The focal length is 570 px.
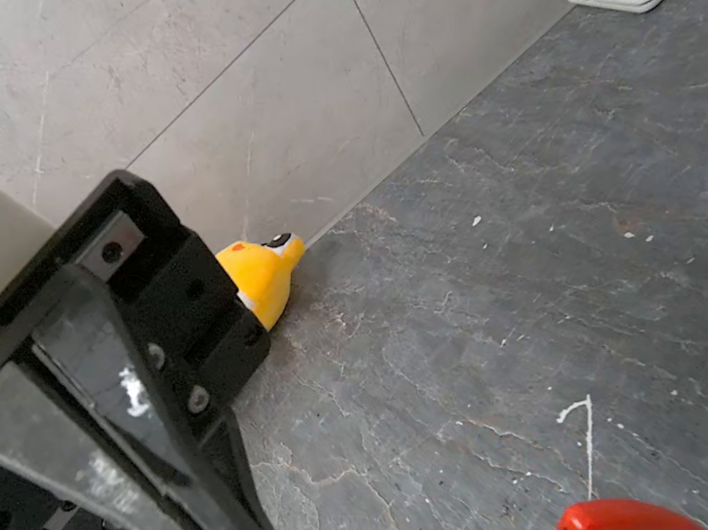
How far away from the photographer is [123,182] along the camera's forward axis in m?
0.15

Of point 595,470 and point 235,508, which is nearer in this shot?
point 235,508

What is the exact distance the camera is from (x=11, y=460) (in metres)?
0.11

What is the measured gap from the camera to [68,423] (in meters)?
0.11

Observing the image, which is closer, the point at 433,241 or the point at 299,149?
the point at 433,241

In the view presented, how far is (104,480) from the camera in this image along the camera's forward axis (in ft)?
0.34

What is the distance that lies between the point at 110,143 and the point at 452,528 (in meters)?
0.50

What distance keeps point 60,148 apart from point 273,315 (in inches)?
11.12

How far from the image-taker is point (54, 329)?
0.12m

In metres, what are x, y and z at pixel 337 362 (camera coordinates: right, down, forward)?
(-0.019, 0.087, 0.525)

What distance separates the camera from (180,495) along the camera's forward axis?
0.341 feet

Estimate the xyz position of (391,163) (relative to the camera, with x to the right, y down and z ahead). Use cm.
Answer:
(4.0, -11.4, 75.8)

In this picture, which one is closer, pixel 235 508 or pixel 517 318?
pixel 235 508

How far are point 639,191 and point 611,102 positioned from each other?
11.2 cm

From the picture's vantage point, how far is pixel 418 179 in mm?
635

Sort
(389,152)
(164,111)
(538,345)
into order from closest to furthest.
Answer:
(538,345) → (164,111) → (389,152)

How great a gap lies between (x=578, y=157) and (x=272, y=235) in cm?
35.8

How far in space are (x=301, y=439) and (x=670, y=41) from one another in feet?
1.48

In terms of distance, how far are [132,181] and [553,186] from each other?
43.6cm

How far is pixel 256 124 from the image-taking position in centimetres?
66.8

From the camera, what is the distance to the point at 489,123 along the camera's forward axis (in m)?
0.62

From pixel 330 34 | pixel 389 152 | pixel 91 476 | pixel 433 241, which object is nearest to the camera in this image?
pixel 91 476

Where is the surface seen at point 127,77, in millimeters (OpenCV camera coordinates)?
(-238, -179, 594)
